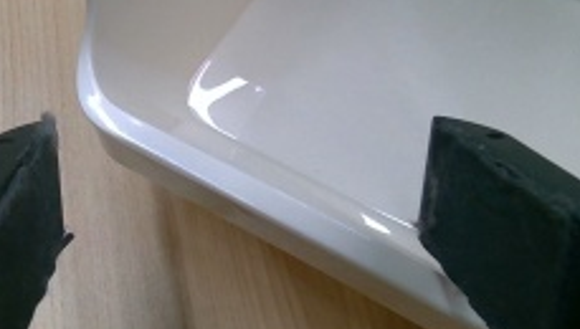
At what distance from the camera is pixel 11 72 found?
19.1 cm

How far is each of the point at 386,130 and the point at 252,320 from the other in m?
0.080

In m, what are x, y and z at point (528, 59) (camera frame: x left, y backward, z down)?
(-0.089, -0.225, -0.041)

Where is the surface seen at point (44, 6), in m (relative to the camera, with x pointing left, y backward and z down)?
(0.100, -0.208, -0.064)

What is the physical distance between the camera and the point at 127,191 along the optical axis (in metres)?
0.178

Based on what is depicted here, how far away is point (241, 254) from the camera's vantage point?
0.175 m

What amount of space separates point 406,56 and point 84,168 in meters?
0.126

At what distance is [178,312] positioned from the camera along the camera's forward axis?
163 mm

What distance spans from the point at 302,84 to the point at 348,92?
0.016 meters

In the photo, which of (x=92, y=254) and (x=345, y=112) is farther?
(x=345, y=112)

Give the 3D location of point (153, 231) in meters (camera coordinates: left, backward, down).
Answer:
(0.043, -0.173, 0.021)

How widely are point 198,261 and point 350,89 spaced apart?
0.272 feet

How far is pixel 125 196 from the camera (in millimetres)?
177

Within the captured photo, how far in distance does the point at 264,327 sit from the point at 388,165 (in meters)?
0.067

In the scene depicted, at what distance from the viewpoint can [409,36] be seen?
221mm

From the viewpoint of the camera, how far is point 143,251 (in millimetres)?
169

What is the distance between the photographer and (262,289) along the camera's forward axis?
17.1 centimetres

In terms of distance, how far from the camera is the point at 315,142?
192 mm

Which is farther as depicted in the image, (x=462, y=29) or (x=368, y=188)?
(x=462, y=29)

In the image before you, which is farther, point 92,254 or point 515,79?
point 515,79
